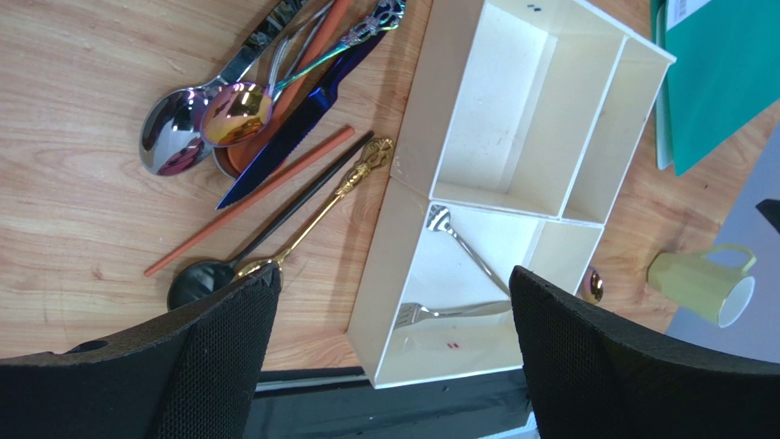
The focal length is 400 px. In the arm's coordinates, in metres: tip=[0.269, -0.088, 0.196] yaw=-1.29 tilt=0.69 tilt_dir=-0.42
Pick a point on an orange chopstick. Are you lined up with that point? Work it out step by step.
Orange chopstick: at (326, 147)
Spot straight below the gripper: (282, 170)
Offset right in the image ≈ 0.035 m
Offset up in the image ≈ 0.016 m
Image right, in the arm's axes = (cos(yaw), sin(yaw)) = (cos(-1.29), sin(-1.29)) = (0.277, -0.961)
Image up, in the arm's axes = (-sin(yaw), cos(yaw)) = (0.961, 0.277)
Move = offset right × image right + offset up × image up = 0.035 × (0.277, -0.961) + 0.016 × (0.961, 0.277) = (0.025, -0.029) m
New position = tip + move = (0.269, -0.088) + (0.025, -0.029) = (0.294, -0.117) m
Length of the move = √(0.025² + (-0.029)²) = 0.038 m
Lined up (within 0.02 m)? 0.038 ≥ 0.02, so no
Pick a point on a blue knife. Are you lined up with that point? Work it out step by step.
Blue knife: at (304, 117)
Spot straight below the gripper: (282, 170)
Offset right in the image ≈ 0.015 m
Offset up in the image ≈ 0.040 m
Image right, in the arm's axes = (cos(yaw), sin(yaw)) = (cos(-1.29), sin(-1.29)) = (0.277, -0.961)
Image up, in the arm's axes = (-sin(yaw), cos(yaw)) = (0.961, 0.277)
Move = offset right × image right + offset up × image up = 0.015 × (0.277, -0.961) + 0.040 × (0.961, 0.277) = (0.043, -0.003) m
New position = tip + move = (0.269, -0.088) + (0.043, -0.003) = (0.312, -0.091) m
Length of the move = √(0.043² + (-0.003)²) = 0.043 m
Lined up (within 0.02 m)? 0.043 ≥ 0.02, so no
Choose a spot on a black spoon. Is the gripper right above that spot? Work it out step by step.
Black spoon: at (207, 276)
Spot straight below the gripper: (282, 170)
Offset right in the image ≈ -0.065 m
Offset up in the image ≈ -0.070 m
Image right, in the arm's axes = (cos(yaw), sin(yaw)) = (cos(-1.29), sin(-1.29)) = (0.277, -0.961)
Image up, in the arm's axes = (-sin(yaw), cos(yaw)) = (0.961, 0.277)
Move = offset right × image right + offset up × image up = -0.065 × (0.277, -0.961) + (-0.070) × (0.961, 0.277) = (-0.085, 0.043) m
New position = tip + move = (0.269, -0.088) + (-0.085, 0.043) = (0.184, -0.045) m
Length of the move = √((-0.085)² + 0.043²) = 0.095 m
Lined up (within 0.02 m)? 0.095 ≥ 0.02, so no
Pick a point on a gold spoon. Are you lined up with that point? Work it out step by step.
Gold spoon: at (378, 151)
Spot straight below the gripper: (282, 170)
Offset right in the image ≈ 0.082 m
Offset up in the image ≈ 0.007 m
Image right, in the arm's axes = (cos(yaw), sin(yaw)) = (cos(-1.29), sin(-1.29)) = (0.277, -0.961)
Image up, in the arm's axes = (-sin(yaw), cos(yaw)) = (0.961, 0.277)
Move = offset right × image right + offset up × image up = 0.082 × (0.277, -0.961) + 0.007 × (0.961, 0.277) = (0.029, -0.077) m
New position = tip + move = (0.269, -0.088) + (0.029, -0.077) = (0.298, -0.165) m
Length of the move = √(0.029² + (-0.077)²) = 0.082 m
Lined up (within 0.02 m)? 0.082 ≥ 0.02, so no
